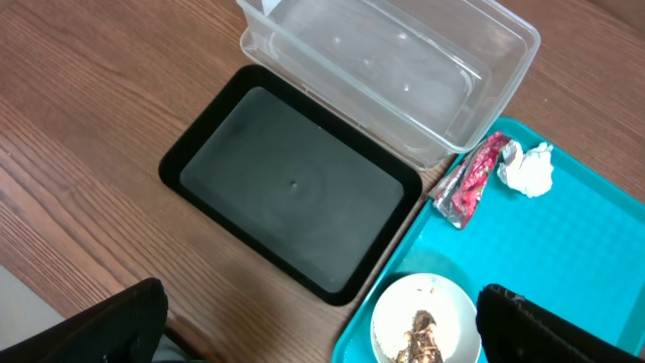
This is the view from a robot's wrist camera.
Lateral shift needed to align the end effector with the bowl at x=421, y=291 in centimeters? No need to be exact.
Right: 12cm.

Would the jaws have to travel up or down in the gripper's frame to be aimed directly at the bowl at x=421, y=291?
Down.

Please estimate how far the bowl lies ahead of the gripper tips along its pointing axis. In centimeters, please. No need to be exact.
~22cm.

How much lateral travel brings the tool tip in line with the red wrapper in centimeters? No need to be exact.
Right: 17cm.

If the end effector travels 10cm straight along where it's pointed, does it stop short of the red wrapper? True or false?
True.

